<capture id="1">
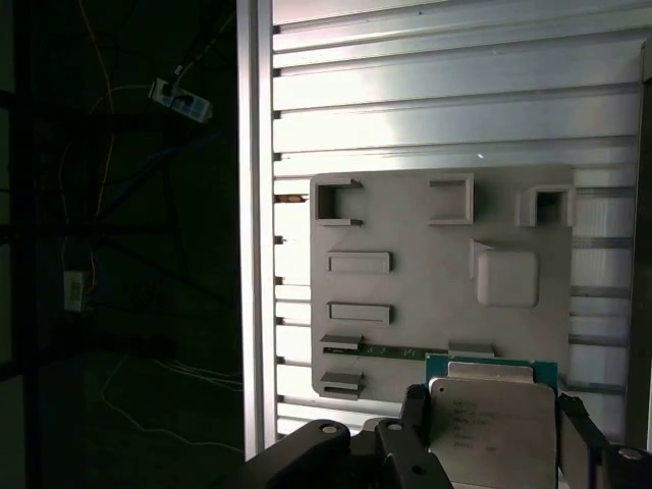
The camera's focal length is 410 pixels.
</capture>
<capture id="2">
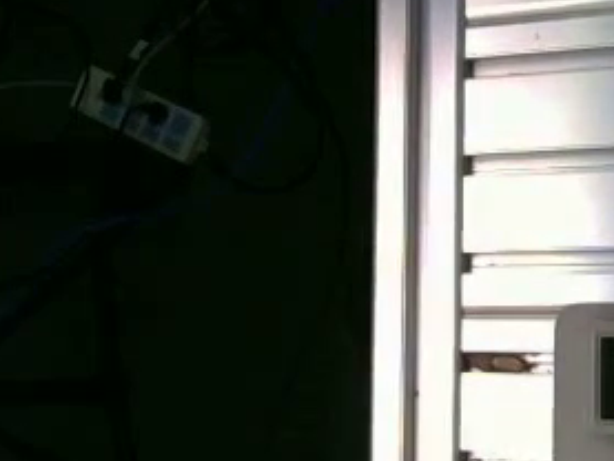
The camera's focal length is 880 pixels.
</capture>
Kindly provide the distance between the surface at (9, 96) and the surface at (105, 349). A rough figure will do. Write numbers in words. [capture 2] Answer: Forty-two centimetres
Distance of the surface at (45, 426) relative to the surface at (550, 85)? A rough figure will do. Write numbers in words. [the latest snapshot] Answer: One hundred twelve centimetres
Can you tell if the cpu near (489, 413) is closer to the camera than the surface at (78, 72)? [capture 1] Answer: Yes
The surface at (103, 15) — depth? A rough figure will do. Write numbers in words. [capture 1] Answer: One hundred thirty centimetres
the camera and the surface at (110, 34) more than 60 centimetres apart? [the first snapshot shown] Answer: Yes
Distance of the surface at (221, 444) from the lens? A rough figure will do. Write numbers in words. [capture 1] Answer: One hundred twenty-nine centimetres
